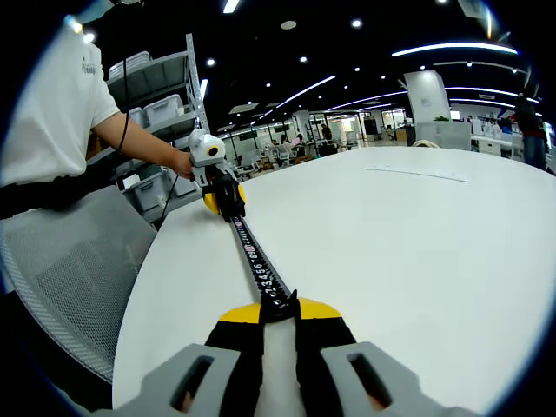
Need depth of the point at column 307, row 137 from the camera.
A. 53.7 ft
B. 17.5 ft
C. 30.6 ft
D. 10.0 ft
B. 17.5 ft
Along the viewing direction, how far away is the point at column 217, row 248?
A. 1.6 ft
B. 0.8 ft
C. 3.3 ft
B. 0.8 ft
what is the distance from camera to the point at column 245, row 108 minus the distance to the point at column 393, row 260
A. 27.2 ft
B. 9.0 ft
C. 15.7 ft
D. 47.1 ft
C. 15.7 ft
Depth to the point at column 182, row 327, please.
A. 3.3 ft
B. 0.4 ft
C. 0.8 ft
D. 1.6 ft
B. 0.4 ft
What's the distance from my viewpoint to the point at column 332, row 135?
A. 16.7 ft
B. 11.2 ft
A. 16.7 ft
Distance of the point at column 370, row 125 from the lens?
A. 15.6 ft
B. 32.8 ft
A. 15.6 ft
